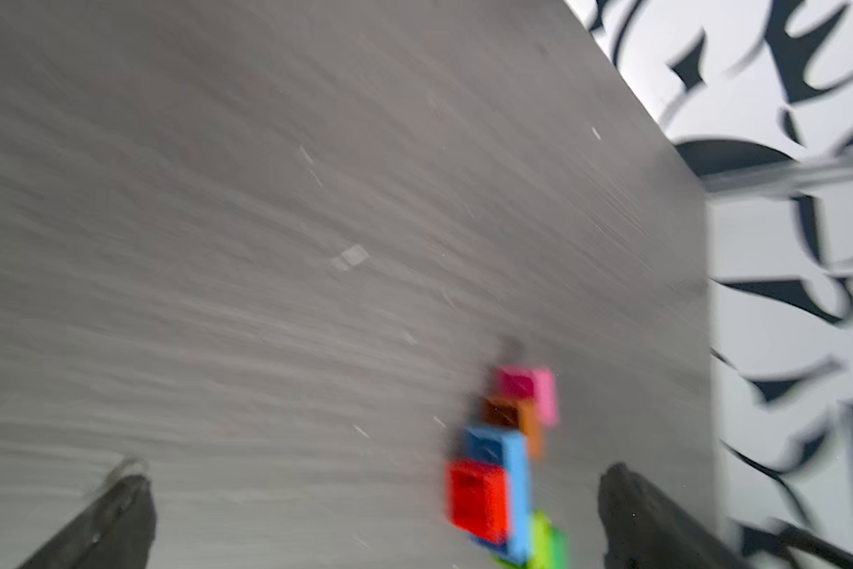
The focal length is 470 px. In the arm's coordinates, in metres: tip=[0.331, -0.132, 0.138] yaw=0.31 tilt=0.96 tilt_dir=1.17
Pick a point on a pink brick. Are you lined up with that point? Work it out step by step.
Pink brick: pixel (522, 381)
Going straight down, the gripper lands at: (154, 423)
Error right in the picture ≈ 0.231 m
Error up in the picture ≈ 0.003 m
Picture right, in the arm's axes = (cos(yaw), sin(yaw)) = (cos(0.31), sin(0.31)) = (0.952, 0.305)
Picture up, in the arm's axes = (-sin(yaw), cos(yaw)) = (-0.305, 0.952)
Move = error right × picture right + error up × picture up = 0.231 × (0.952, 0.305) + 0.003 × (-0.305, 0.952) = (0.219, 0.073) m
Target = tip + move = (0.331, -0.132) + (0.219, 0.073) = (0.550, -0.059) m
Length of the move = √(0.219² + 0.073²) = 0.231 m
Lined up (within 0.02 m)? 0.231 ≥ 0.02, so no
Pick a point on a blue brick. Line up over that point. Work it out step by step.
Blue brick: pixel (498, 446)
Going straight down, the gripper lands at: (154, 423)
Error right in the picture ≈ 0.193 m
Error up in the picture ≈ -0.030 m
Picture right, in the arm's axes = (cos(yaw), sin(yaw)) = (cos(0.31), sin(0.31)) = (0.952, 0.305)
Picture up, in the arm's axes = (-sin(yaw), cos(yaw)) = (-0.305, 0.952)
Move = error right × picture right + error up × picture up = 0.193 × (0.952, 0.305) + (-0.030) × (-0.305, 0.952) = (0.193, 0.030) m
Target = tip + move = (0.331, -0.132) + (0.193, 0.030) = (0.524, -0.102) m
Length of the move = √(0.193² + 0.030²) = 0.195 m
Lined up before the move (within 0.02 m)? 0.195 ≥ 0.02, so no
